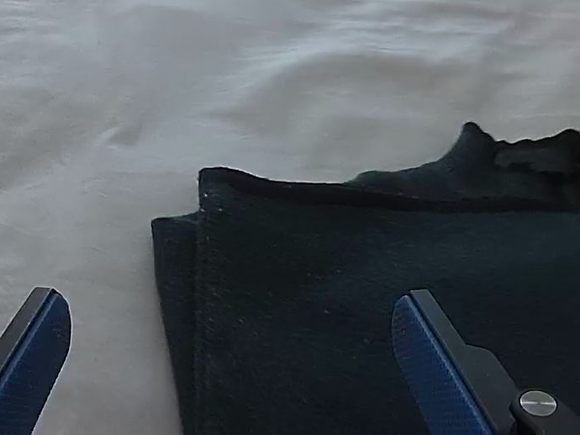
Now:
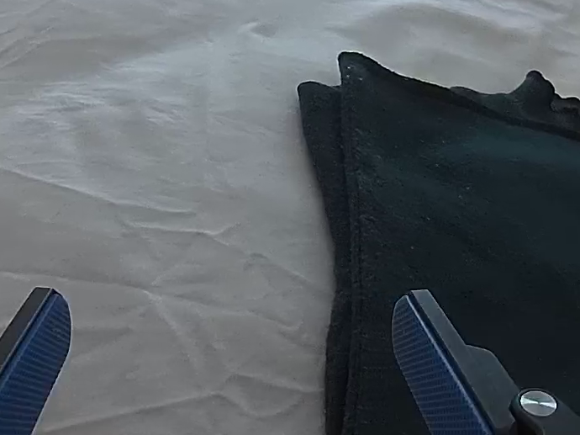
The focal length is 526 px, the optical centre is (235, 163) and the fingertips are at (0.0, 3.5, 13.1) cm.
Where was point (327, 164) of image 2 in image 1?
[177, 339]
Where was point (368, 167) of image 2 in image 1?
[222, 345]
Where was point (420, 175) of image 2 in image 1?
[300, 334]
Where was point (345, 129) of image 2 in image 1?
[197, 288]
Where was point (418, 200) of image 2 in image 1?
[292, 378]
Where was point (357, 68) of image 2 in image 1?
[218, 191]
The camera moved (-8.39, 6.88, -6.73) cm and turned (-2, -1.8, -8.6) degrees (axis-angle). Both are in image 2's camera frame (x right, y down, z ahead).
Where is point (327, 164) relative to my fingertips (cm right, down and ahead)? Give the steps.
Same point in image 1: (177, 339)
Lens distortion: small
Without the rotation = (177, 339) rotated by (2, 1.8, 8.6) degrees = (170, 309)
Shift in x = 170 - 327 = -157 px
Pixels from centre = 170 - 235 = -65 px
Depth = (focal length × move right - pixels from centre × move ahead) / shift = (526 × (-8.39) - (-65) × (-6.73)) / (-157) = (-4413.14 - 437.45) / (-157) = -4850.59 / (-157) = 30.9 cm
Right of the camera = (x - centre x) × depth / focal length = (327 - 235) × 30.9 / 526 = 5.4 cm
Down from the camera = (y - centre y) × depth / focal length = (164 - 163) × 30.9 / 526 = 0.1 cm
From the fingertips = (right, down, depth) - fingertips = (5.4, 0.1, 30.9) - (0.0, 3.5, 13.1) = (5.4, -3.4, 17.8) cm
Would the fingertips close on that exact spot? no
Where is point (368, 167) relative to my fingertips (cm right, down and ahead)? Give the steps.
Same point in image 1: (222, 345)
Lens distortion: small
Without the rotation = (222, 345) rotated by (2, 1.8, 8.6) degrees = (213, 322)
Shift in x = 213 - 368 = -155 px
Pixels from centre = 213 - 235 = -22 px
Depth = (focal length × move right - pixels from centre × move ahead) / shift = (526 × (-8.39) - (-22) × (-6.73)) / (-155) = (-4413.14 - 148.06) / (-155) = -4561.2 / (-155) = 29.4 cm
Right of the camera ≈ 7.6 cm
Down from the camera ≈ 0.2 cm
From the fingertips = (right, down, depth) - fingertips = (7.6, 0.2, 29.4) - (0.0, 3.5, 13.1) = (7.6, -3.3, 16.3) cm
Would the fingertips close on that exact spot? no
